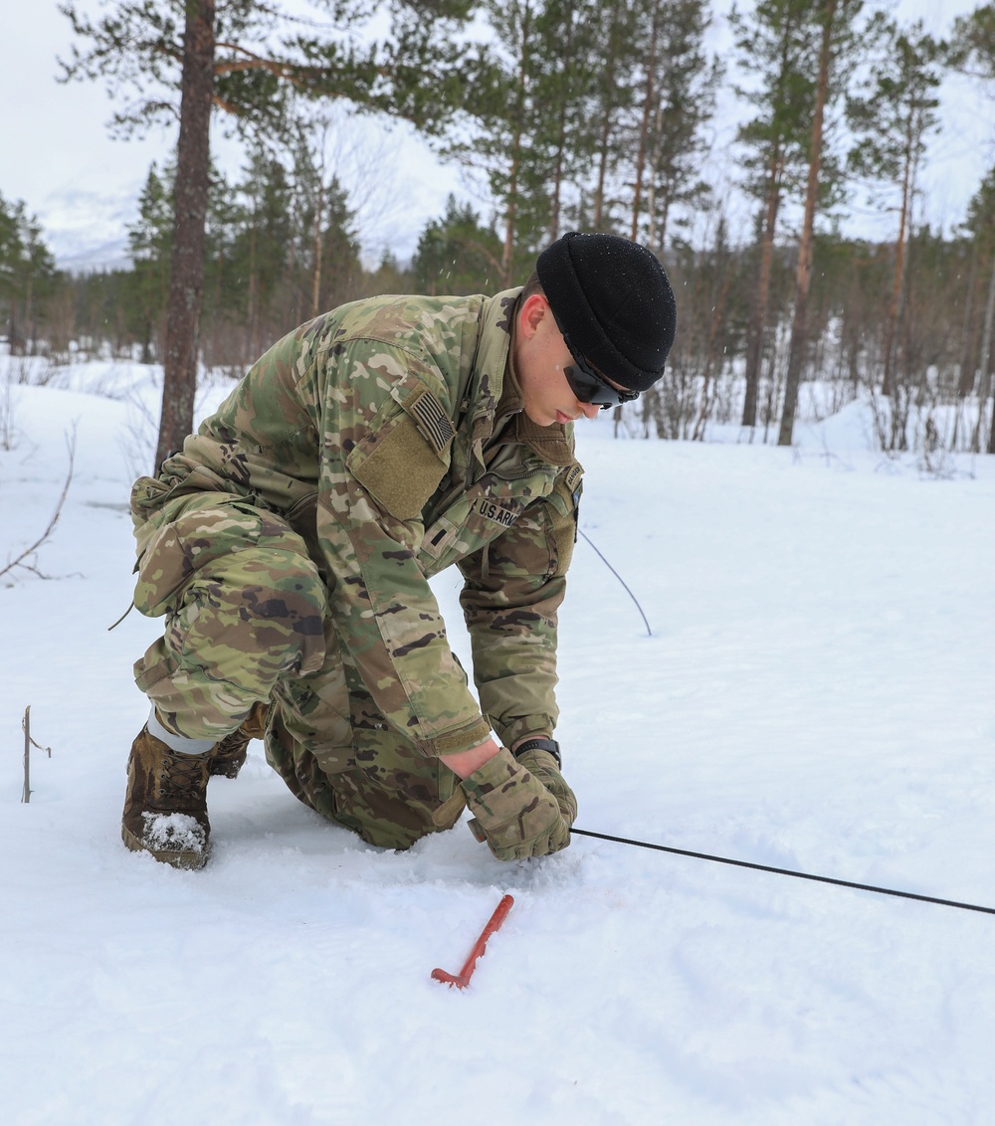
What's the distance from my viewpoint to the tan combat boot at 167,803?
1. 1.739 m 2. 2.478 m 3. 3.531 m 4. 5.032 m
1. 1.739 m

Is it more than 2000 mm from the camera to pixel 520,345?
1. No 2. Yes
1. No

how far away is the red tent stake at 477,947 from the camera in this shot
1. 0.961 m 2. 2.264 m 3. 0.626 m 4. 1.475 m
4. 1.475 m

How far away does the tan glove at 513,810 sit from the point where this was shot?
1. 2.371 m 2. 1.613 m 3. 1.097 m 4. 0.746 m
2. 1.613 m

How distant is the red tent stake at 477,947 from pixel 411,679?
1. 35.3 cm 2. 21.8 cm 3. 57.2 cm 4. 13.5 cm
1. 35.3 cm

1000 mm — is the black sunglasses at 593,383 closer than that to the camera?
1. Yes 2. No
2. No

